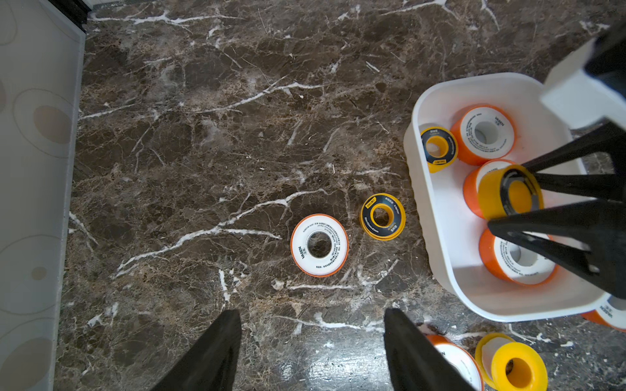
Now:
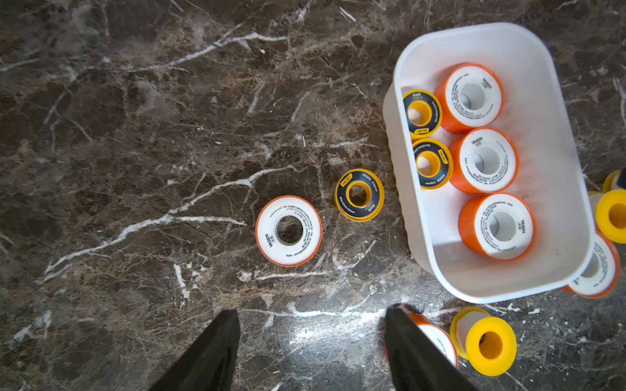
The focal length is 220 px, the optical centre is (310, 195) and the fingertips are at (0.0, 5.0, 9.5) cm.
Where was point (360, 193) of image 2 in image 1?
[383, 216]
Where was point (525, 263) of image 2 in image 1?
[549, 289]
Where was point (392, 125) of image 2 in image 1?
[411, 156]
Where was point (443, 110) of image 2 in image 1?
[459, 144]
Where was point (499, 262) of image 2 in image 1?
[522, 287]
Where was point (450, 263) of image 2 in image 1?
[472, 285]
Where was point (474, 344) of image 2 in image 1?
[501, 370]
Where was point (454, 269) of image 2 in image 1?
[476, 291]
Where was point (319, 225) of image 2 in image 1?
[345, 241]
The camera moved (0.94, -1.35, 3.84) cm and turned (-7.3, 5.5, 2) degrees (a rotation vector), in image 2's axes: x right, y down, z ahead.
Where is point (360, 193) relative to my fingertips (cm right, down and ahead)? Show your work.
Match in image 1: (383, 216)
Lens distortion: small
Corrected for the turn = (383, 216) rotated by (7.3, -5.5, -2) degrees = (360, 186)
Shift in y = 186 − 193 = -7 px, too small to triangulate
Depth by eye ≈ 26.7 cm
Right of the camera = (x − centre x) × depth ÷ focal length = (360 − 310) × 26.7 ÷ 220 = 6.1 cm
Down from the camera = (y − centre y) × depth ÷ focal length = (193 − 195) × 26.7 ÷ 220 = -0.2 cm
From the fingertips = (right, down, depth) − fingertips = (6.1, -0.2, 26.7) − (0.0, 5.0, 9.5) = (6.1, -5.2, 17.2) cm
Between the fingers? no
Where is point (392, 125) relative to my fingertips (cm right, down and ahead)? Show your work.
Match in image 1: (411, 156)
Lens distortion: small
Corrected for the turn = (411, 156) rotated by (7.3, -5.5, -2) degrees = (387, 125)
Shift in x = 387 − 392 = -5 px, too small to triangulate
Depth by eye ≈ 24.1 cm
Right of the camera ≈ 9.0 cm
Down from the camera ≈ -7.2 cm
From the fingertips = (right, down, depth) − fingertips = (9.0, -7.2, 24.1) − (0.0, 5.0, 9.5) = (9.0, -12.2, 14.6) cm
Between the fingers? no
